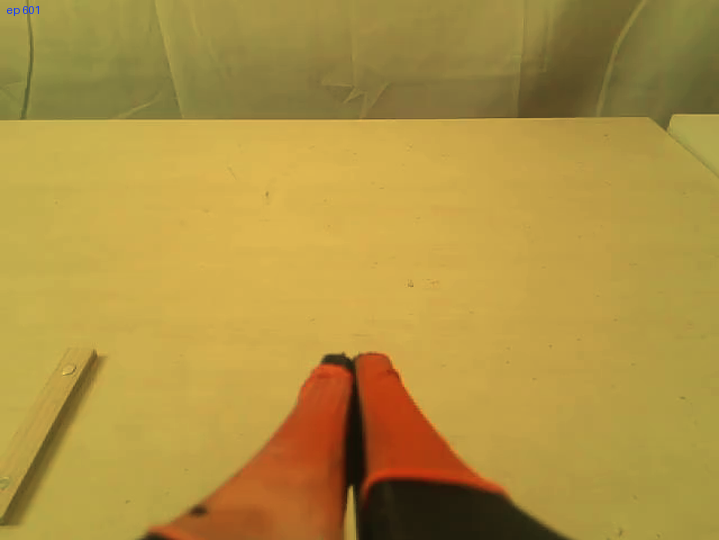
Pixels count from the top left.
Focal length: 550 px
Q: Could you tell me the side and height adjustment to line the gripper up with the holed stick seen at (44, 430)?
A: left by 6.8 inches, down by 5.2 inches
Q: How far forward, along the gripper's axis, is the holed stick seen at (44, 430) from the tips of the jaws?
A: 6.2 inches
